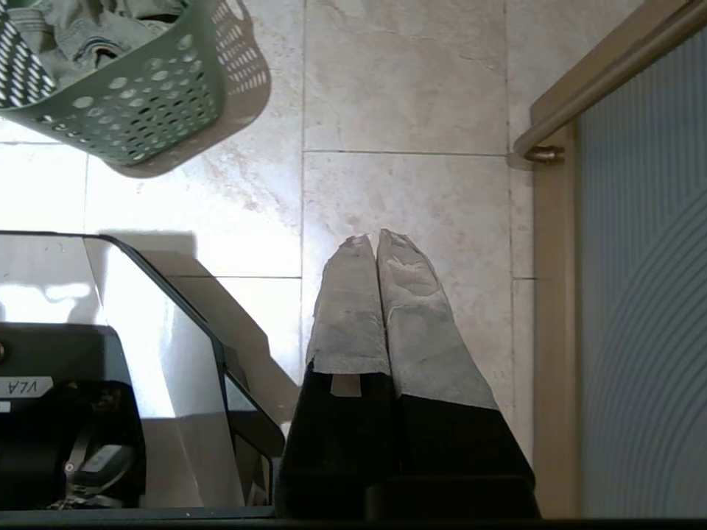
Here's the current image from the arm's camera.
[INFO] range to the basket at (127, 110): 51.6 cm
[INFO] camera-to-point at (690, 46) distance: 46.3 cm
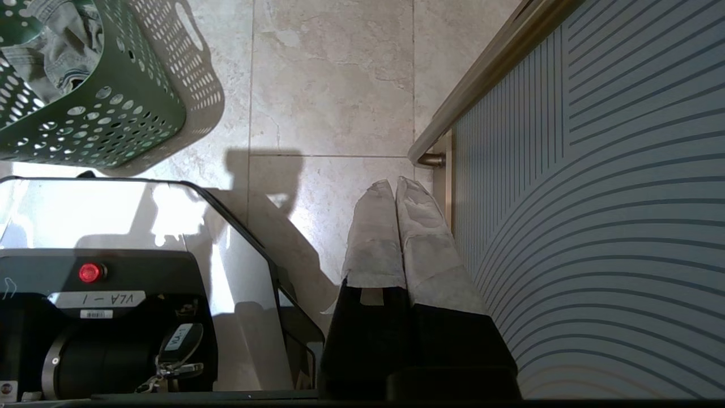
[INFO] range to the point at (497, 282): 43.6 cm
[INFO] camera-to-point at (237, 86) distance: 72.8 cm
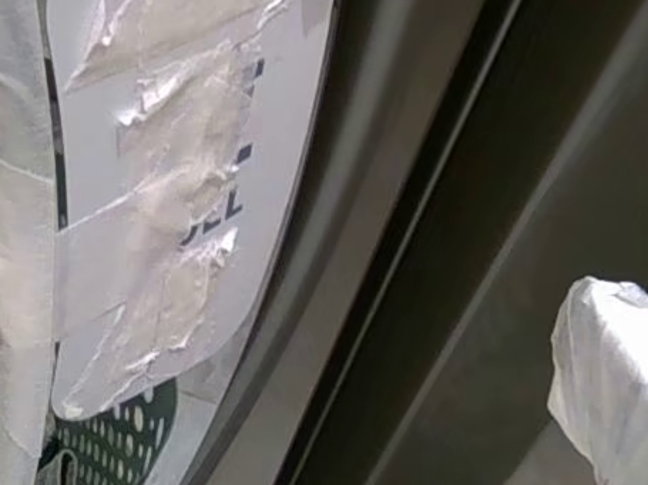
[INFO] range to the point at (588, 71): 24.4 cm
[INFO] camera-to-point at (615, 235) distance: 29.8 cm
